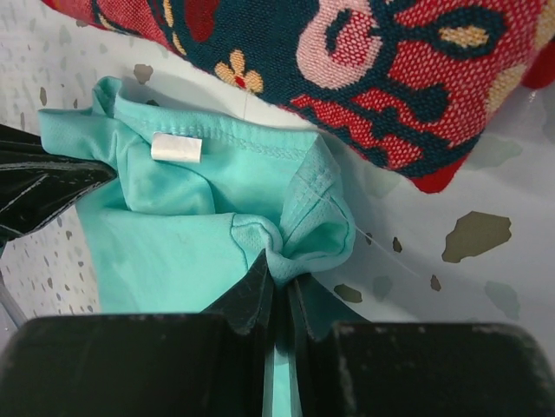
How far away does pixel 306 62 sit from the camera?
9.1 centimetres

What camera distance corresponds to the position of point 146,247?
0.207m

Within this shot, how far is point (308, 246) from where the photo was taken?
0.133m

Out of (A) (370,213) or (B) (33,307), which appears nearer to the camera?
(A) (370,213)

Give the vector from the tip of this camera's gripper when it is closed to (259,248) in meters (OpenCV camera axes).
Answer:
(-0.009, -0.003, 0.001)

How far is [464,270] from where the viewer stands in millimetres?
119

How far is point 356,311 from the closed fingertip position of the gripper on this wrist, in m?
0.043

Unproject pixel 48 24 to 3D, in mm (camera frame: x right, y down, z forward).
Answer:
(-185, -148, 264)

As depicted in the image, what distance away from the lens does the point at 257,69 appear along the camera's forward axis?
0.108 meters

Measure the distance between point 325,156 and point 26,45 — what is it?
324 millimetres

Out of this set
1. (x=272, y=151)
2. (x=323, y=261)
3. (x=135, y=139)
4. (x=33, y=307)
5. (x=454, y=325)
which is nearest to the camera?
(x=454, y=325)

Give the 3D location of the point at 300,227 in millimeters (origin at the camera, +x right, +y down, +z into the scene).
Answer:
(6, 5, 129)

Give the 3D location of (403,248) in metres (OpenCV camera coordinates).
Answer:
(0.046, 0.013, 0.131)

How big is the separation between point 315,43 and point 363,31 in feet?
0.047

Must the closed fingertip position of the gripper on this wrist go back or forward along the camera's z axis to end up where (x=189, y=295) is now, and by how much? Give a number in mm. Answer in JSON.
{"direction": "forward", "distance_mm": 49}

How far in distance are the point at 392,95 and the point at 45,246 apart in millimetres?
490

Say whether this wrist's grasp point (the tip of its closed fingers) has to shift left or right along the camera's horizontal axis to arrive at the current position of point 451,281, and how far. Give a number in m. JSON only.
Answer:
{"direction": "right", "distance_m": 0.062}

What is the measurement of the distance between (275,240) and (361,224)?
36 millimetres

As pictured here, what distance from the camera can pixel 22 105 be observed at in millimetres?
346

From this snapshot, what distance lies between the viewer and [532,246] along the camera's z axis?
104mm

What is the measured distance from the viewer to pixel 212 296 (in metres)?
0.186

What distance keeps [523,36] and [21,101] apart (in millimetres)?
432

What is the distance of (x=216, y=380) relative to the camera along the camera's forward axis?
31mm

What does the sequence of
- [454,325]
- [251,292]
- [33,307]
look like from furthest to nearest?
[33,307], [251,292], [454,325]

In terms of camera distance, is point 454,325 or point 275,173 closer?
point 454,325

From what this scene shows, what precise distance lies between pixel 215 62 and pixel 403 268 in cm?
10.4
